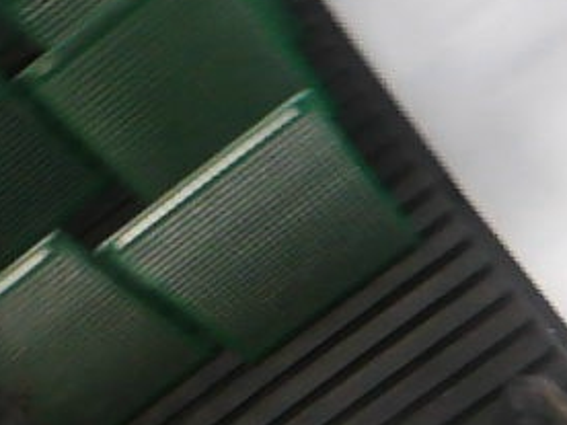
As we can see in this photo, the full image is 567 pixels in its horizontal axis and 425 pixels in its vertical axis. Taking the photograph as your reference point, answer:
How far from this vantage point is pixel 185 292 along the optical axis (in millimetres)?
258

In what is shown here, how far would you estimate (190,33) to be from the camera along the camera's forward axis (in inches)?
10.40

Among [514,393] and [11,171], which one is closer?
[514,393]

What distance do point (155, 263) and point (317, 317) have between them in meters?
0.06

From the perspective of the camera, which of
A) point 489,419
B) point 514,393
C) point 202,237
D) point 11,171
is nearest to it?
point 514,393

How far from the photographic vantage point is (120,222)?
31.5 centimetres

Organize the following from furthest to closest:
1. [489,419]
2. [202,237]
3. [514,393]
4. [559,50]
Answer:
1. [559,50]
2. [489,419]
3. [202,237]
4. [514,393]

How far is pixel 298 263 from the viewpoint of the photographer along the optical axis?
0.887 feet

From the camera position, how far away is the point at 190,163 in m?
0.29

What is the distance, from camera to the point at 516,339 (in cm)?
27.1

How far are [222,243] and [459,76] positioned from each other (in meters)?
0.12

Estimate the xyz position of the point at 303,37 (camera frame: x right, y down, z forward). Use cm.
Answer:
(0.6, -5.4, 31.0)

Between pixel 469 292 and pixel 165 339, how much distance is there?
0.279 ft

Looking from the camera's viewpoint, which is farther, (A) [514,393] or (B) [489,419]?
(B) [489,419]

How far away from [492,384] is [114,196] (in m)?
0.13

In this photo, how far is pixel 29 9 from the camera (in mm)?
266

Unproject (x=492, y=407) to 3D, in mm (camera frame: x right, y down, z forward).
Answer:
(55, 51, 267)

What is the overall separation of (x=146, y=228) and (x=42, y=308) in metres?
0.04

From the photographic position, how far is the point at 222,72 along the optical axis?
276mm

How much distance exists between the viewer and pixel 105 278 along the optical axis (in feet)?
0.83

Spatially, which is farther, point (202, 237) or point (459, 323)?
point (459, 323)

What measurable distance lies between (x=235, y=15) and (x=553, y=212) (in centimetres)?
11.8

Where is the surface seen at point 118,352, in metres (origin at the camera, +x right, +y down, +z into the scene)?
(-0.046, 0.038, 0.276)
